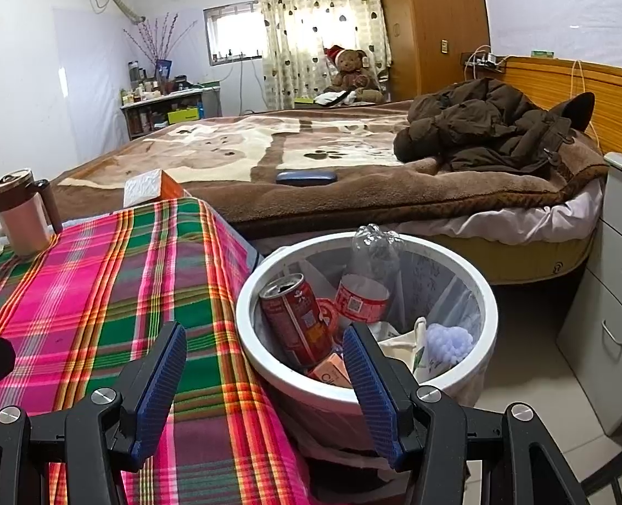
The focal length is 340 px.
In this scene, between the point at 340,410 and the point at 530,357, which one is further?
the point at 530,357

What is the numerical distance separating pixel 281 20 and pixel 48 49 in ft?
5.737

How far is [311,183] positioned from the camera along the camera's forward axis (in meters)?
0.780

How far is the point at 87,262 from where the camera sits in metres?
0.387

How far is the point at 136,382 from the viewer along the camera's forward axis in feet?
0.258

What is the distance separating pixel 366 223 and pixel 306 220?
0.393 ft

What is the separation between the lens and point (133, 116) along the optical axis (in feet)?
7.467

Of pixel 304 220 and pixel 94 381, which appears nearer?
pixel 94 381

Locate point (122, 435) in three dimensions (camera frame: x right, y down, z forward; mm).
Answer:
(-43, 45, 64)

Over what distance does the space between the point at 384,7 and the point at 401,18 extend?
18.09 inches

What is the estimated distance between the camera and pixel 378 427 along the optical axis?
8.2cm

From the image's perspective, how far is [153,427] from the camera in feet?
0.244

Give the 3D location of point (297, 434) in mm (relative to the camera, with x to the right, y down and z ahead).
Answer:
(-7, 154, 259)

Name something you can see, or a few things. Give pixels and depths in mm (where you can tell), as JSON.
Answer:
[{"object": "trash bin", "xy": [269, 376], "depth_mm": 230}, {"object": "red drink can", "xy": [297, 321], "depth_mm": 314}, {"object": "clear plastic bottle", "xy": [371, 277]}, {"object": "bed", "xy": [324, 195], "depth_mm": 675}, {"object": "orange packet", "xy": [332, 373], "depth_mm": 288}]

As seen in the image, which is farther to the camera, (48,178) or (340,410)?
(48,178)

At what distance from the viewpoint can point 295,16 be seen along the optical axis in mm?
2216

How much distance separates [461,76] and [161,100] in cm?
215.6

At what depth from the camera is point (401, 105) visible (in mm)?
1741
